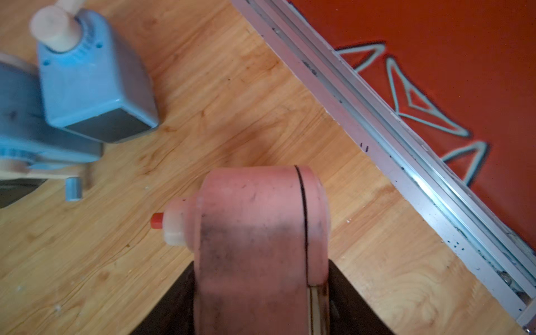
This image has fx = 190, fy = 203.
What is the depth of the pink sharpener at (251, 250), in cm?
7.3
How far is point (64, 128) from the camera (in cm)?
14.0
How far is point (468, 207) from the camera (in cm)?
19.1
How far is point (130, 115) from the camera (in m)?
0.154
